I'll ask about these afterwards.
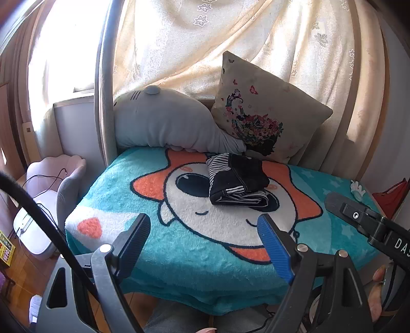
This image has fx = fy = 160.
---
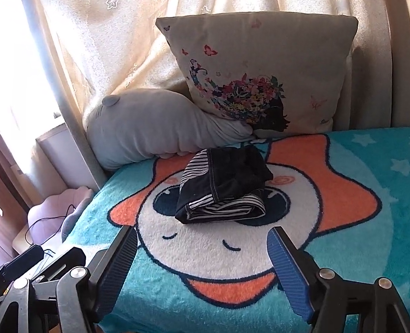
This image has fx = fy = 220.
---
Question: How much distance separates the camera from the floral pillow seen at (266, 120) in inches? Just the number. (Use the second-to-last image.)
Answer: 16.5

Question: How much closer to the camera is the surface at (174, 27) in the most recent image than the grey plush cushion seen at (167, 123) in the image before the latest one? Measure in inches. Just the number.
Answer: 2.8

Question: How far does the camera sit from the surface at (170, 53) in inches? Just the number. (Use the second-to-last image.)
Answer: 13.8

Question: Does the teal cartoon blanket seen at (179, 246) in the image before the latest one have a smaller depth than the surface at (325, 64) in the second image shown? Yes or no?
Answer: yes

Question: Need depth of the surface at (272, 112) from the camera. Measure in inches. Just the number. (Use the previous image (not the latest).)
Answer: 15.6

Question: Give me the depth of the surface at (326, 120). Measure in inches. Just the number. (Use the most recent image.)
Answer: 17.5

